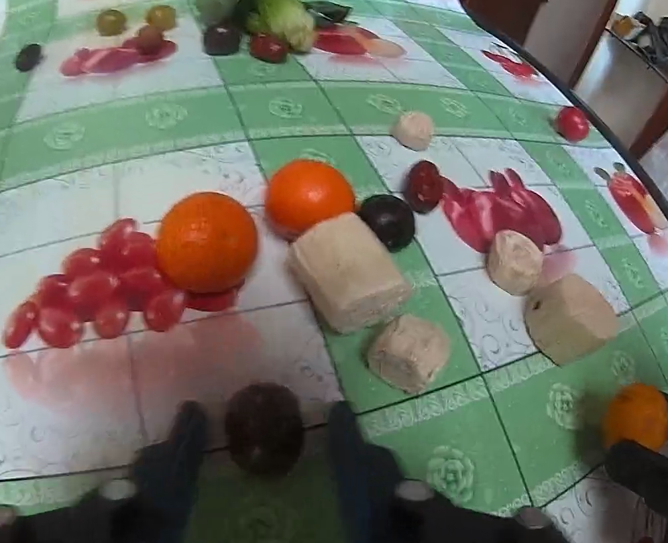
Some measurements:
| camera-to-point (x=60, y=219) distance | 147 millimetres. |
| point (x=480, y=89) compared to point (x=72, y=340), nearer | Point (x=72, y=340). |
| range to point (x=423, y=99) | 264 millimetres. |
